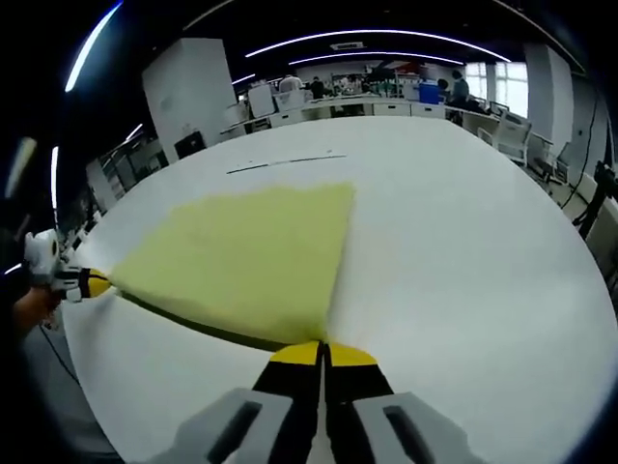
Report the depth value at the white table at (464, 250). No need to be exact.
Close to 0.16 m.
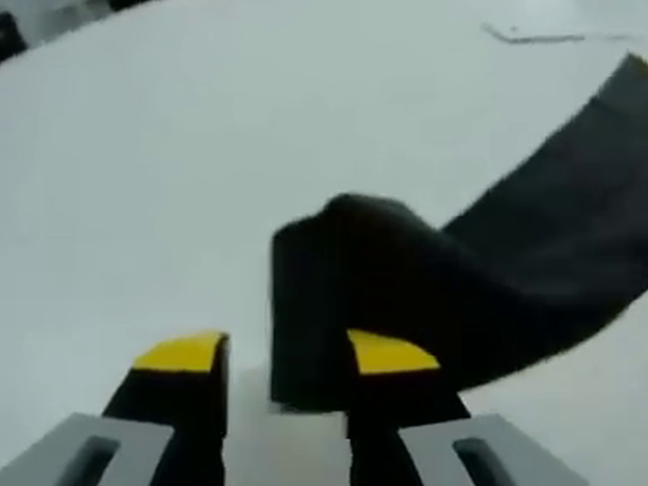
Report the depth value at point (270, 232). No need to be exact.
Close to 0.18 m.
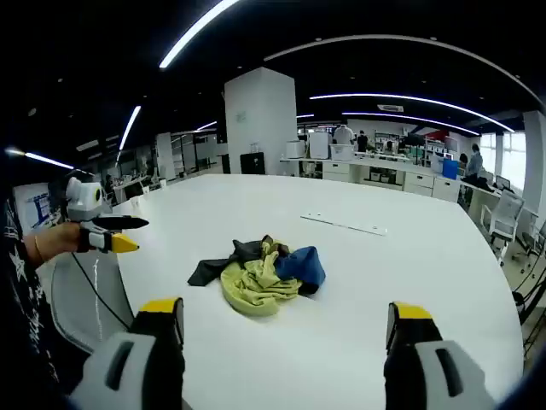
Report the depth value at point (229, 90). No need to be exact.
Close to 2.69 m.
